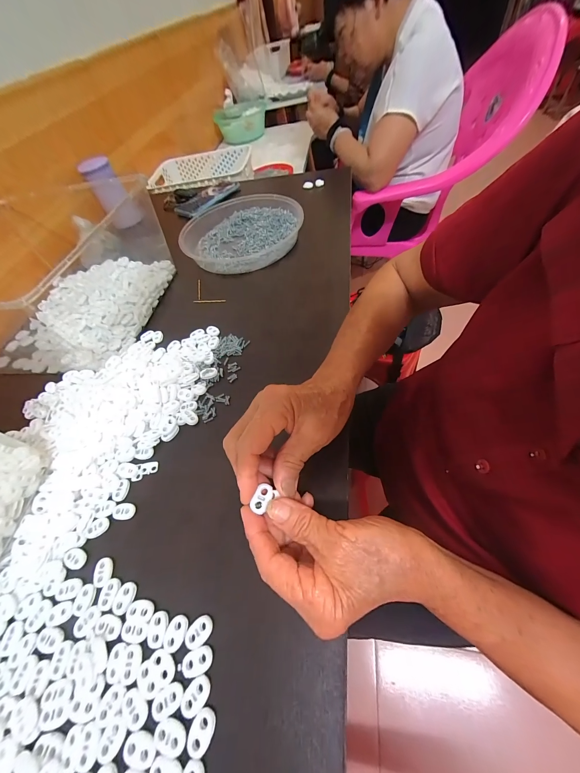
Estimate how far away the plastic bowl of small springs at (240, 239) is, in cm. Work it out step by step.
Opposite edges: (182, 252), (303, 211)
Real size ~ 24.9 cm
Size in pixels = sqrt((303 - 182)**2 + (252 - 211)**2) = 128 px
Focal length ~ 270 px
Depth = focal length * real size / size in pixels = 270 * 24.9 / 128 = 52.5 cm
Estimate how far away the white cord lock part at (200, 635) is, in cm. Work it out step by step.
Opposite edges: (211, 619), (186, 646)
Real size ~ 3.0 cm
Size in pixels = sqrt((211 - 186)**2 + (646 - 619)**2) = 37 px
Depth = focal length * real size / size in pixels = 270 * 3.0 / 37 = 21.9 cm
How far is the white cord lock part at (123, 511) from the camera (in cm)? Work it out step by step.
Opposite edges: (112, 512), (135, 512)
Real size ~ 2.4 cm
Size in pixels = 135 - 112 = 23 px
Depth = focal length * real size / size in pixels = 270 * 2.4 / 23 = 28.2 cm
